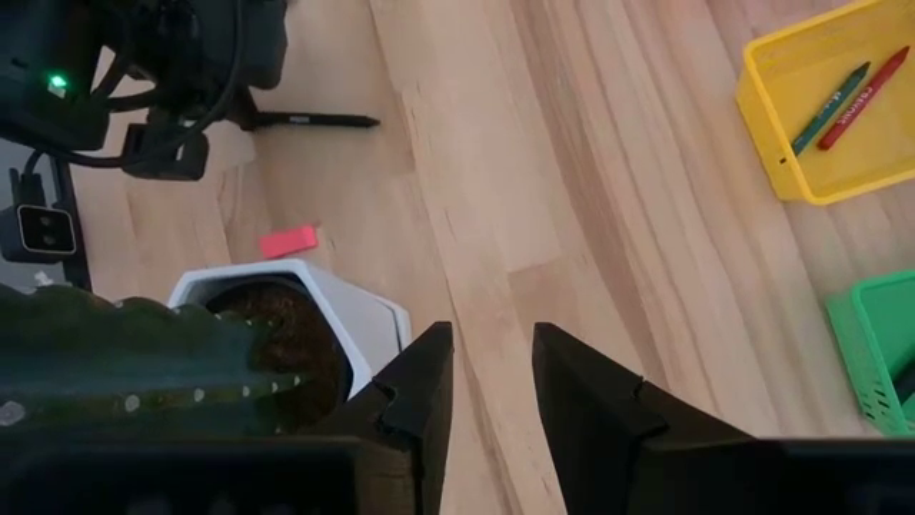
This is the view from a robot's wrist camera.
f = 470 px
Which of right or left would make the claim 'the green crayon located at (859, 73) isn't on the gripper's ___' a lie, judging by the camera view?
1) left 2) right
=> 2)
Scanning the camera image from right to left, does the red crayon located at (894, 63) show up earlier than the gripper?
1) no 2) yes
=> 2)
